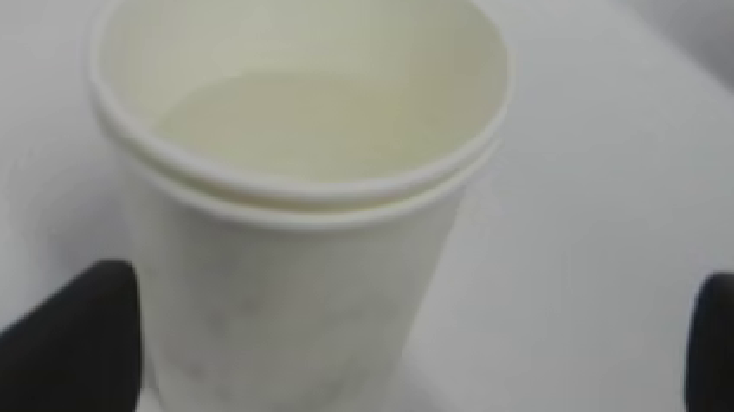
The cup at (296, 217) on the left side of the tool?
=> yes
